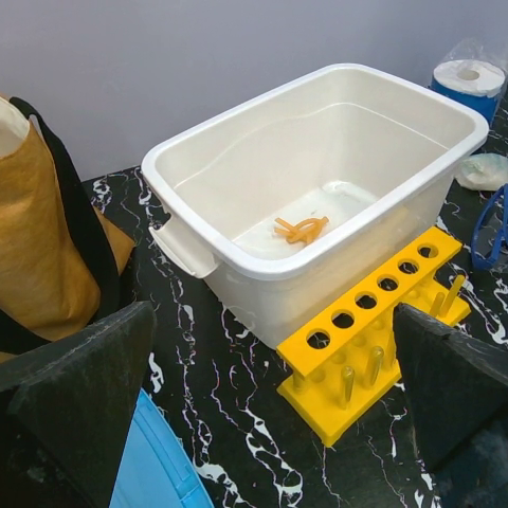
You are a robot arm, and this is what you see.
Q: On which side, left or right, of the fingers is the yellow tube rack at pixel (358, 351)?
A: right
Q: how far left or right do the fingers have to go to be in line with the blue lid at pixel (156, 473)
Answer in m. Count left as positive.
A: 0.111
Q: Tell me the along-axis distance from the gripper's tips to the yellow tube rack at pixel (358, 351). Answer in m.
A: 0.131
